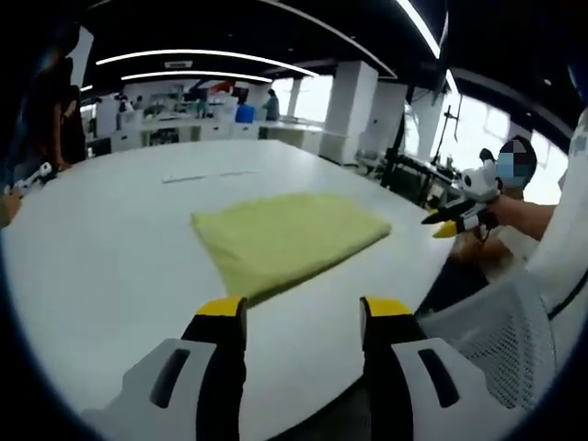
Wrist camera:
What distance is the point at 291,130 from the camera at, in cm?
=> ~305 centimeters.
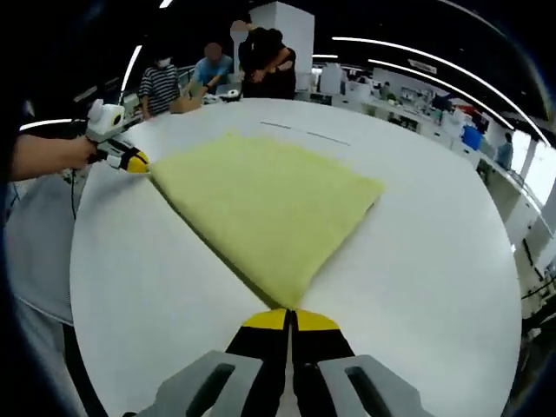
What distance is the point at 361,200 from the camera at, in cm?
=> ~20 centimeters.
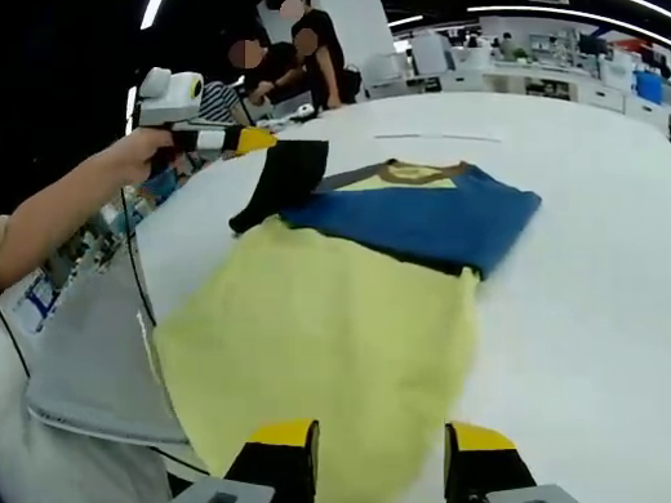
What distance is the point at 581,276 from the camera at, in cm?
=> ~15 centimeters.
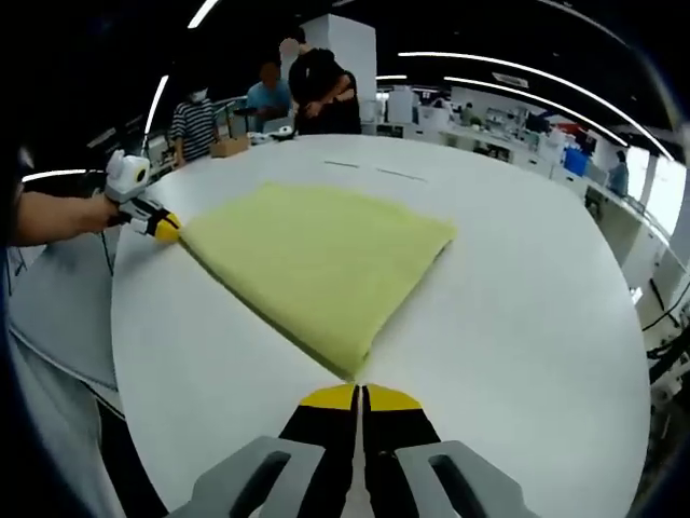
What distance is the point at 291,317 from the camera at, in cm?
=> ~16 centimeters.
